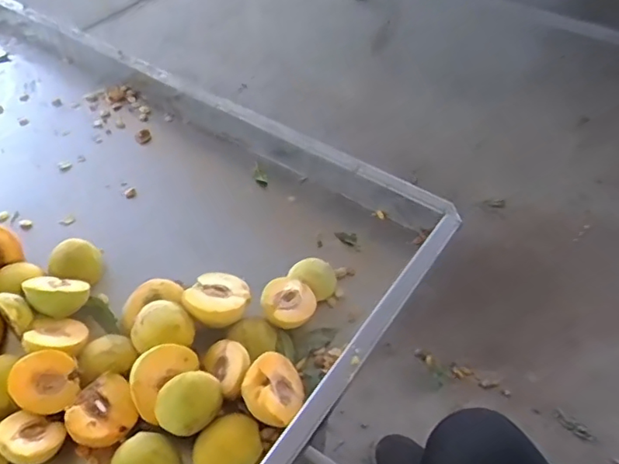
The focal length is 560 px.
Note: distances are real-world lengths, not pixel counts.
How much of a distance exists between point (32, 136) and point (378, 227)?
0.53 m

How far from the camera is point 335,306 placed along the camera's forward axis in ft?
2.13

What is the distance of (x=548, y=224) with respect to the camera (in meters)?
1.26

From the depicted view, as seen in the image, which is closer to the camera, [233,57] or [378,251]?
[378,251]

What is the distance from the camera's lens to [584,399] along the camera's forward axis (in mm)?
1100

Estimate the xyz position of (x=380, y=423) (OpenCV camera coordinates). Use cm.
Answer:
(11.8, 32.1, 94.4)

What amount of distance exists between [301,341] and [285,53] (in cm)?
125.9

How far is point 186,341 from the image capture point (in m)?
0.57

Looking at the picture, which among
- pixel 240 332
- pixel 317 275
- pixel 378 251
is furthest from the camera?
pixel 378 251

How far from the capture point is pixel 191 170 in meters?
0.81

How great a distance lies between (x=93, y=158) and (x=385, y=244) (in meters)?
0.43

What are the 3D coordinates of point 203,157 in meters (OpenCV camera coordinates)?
(-0.155, -0.109, 0.823)

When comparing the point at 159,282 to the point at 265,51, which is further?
the point at 265,51

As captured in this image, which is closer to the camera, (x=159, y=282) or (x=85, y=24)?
(x=159, y=282)

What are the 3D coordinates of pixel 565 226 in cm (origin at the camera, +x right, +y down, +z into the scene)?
(57.4, -1.3, 126.6)

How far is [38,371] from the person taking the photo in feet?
1.74

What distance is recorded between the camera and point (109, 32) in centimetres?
191.5

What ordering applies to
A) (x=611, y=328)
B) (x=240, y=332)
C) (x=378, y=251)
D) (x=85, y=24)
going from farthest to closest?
(x=85, y=24) > (x=611, y=328) > (x=378, y=251) > (x=240, y=332)

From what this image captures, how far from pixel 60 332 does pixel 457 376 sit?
69.5 centimetres

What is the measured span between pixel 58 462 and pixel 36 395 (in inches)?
2.51

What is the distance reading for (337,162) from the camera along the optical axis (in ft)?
2.42

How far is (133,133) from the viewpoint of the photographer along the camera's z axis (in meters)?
0.84

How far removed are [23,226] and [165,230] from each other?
6.96 inches
